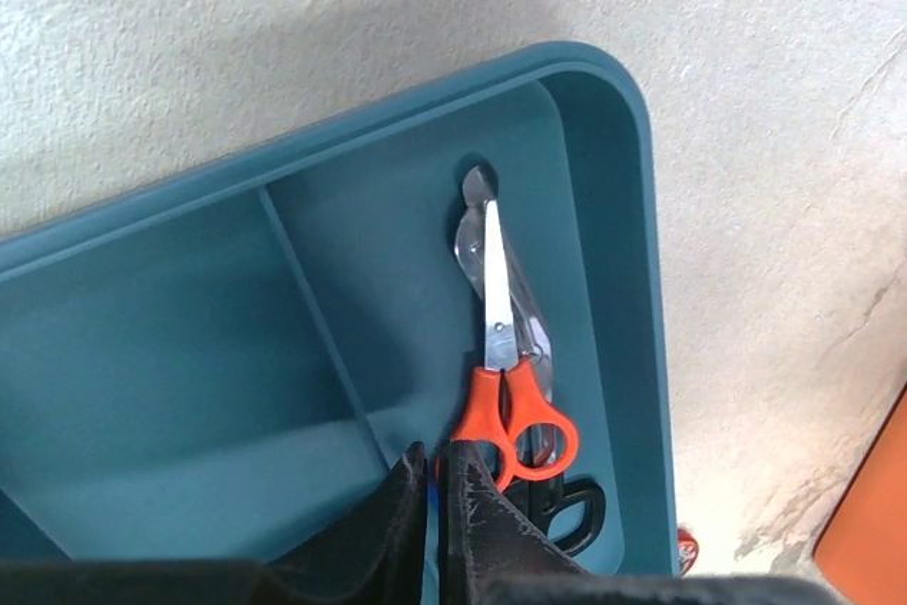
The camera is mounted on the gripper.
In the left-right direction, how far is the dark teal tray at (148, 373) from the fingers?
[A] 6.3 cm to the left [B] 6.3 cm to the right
A
